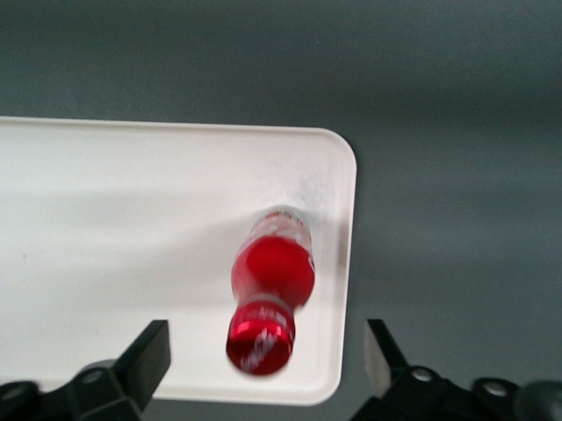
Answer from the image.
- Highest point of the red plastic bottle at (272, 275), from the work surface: 18.4 cm
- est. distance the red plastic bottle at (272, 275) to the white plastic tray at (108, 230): 21.2 cm
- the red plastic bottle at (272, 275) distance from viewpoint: 17.4 cm
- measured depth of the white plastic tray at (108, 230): 31.4 cm
